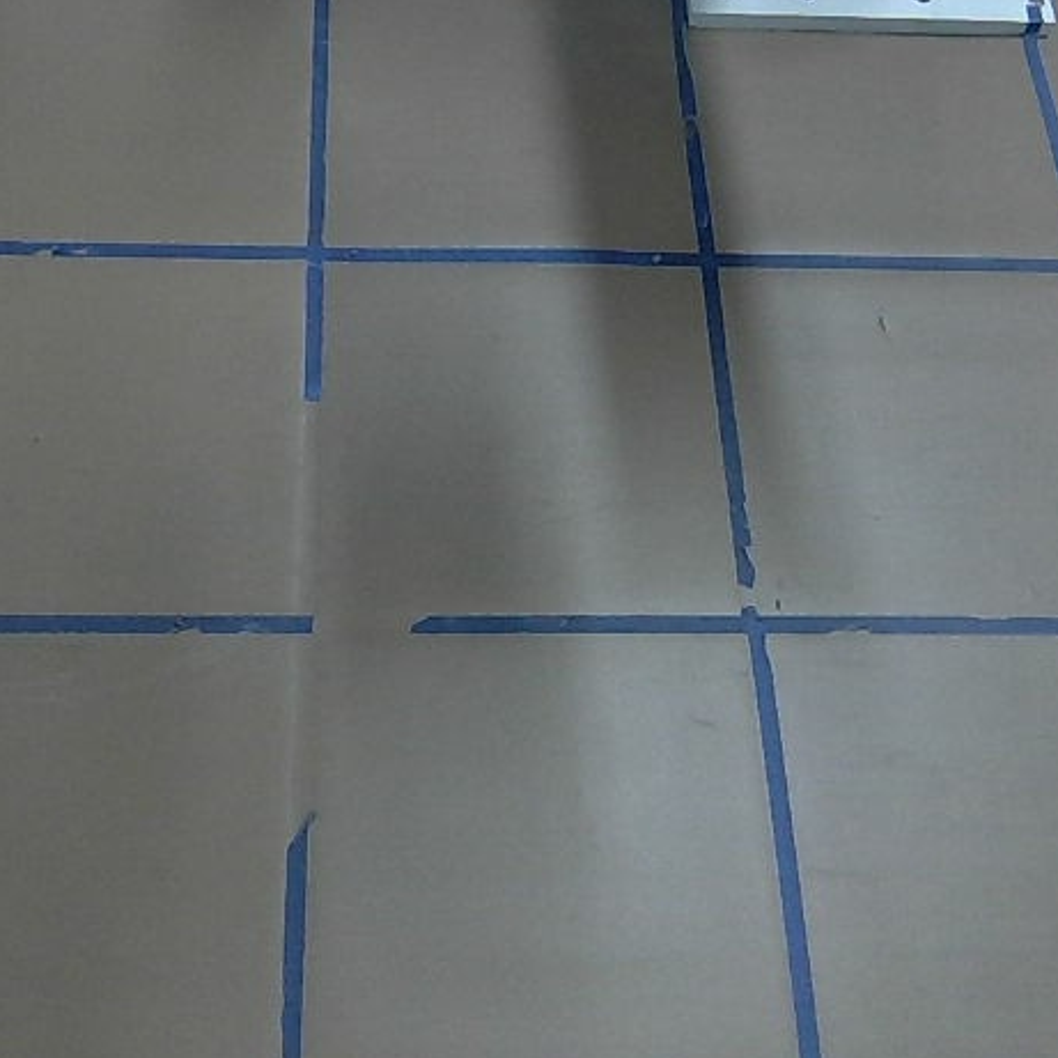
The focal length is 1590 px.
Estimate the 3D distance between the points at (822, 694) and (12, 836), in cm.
42.4
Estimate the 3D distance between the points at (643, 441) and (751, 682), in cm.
15.0
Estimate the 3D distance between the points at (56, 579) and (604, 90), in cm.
47.0
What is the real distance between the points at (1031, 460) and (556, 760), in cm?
33.6
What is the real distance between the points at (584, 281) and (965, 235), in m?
0.243
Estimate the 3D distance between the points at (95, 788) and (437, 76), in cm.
50.1
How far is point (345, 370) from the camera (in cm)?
93.2
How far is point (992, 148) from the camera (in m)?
1.037
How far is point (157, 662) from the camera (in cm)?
83.6
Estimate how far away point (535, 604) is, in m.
0.863
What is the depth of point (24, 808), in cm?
79.9
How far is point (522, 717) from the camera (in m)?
0.831
